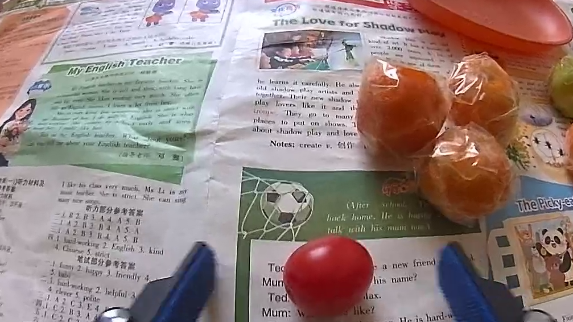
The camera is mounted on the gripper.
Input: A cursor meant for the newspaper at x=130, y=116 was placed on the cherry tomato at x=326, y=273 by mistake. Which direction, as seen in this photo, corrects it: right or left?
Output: Left.
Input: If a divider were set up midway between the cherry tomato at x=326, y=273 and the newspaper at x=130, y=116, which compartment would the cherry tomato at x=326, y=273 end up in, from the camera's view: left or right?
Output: Right.
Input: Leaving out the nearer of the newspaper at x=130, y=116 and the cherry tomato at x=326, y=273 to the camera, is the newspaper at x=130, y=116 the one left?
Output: Yes.
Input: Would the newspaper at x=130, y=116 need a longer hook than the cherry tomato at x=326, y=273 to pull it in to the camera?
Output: Yes.
